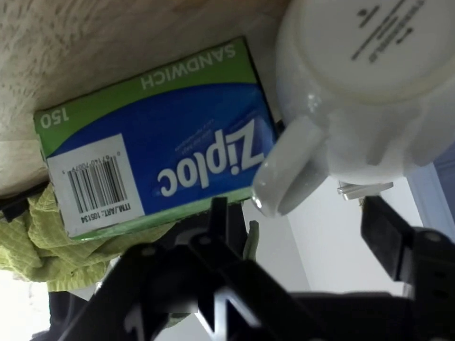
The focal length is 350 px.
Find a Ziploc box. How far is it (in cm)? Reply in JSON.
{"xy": [157, 143], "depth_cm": 17.8}
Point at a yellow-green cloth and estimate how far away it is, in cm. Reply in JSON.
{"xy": [27, 246], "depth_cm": 41.6}
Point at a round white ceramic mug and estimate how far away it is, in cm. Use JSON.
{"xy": [387, 62], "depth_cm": 12.8}
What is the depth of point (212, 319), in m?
0.11
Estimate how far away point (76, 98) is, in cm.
19.5
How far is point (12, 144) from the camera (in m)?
0.23
